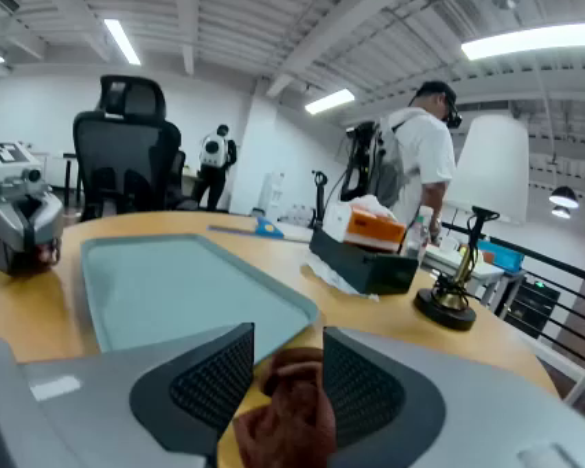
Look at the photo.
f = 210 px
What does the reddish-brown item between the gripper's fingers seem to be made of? It seems to be made of soft fabric.
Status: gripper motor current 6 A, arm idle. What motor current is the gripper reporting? The gripper is reporting a motor current of 6 A.
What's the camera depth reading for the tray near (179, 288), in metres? It's about 0.26 m away.
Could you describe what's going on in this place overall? This looks like a bright workshop or lab with white walls and an exposed ceiling with strip lights. A gripper reaches over a wooden table holding a light blue-green tray, a dark container, a lamp and a reddish-brown cloth. Behind the table are an office chair, a person in a white shirt and cap, and a black and white humanoid-looking figure.
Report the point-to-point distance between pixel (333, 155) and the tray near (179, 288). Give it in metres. Close to 5.02 m.
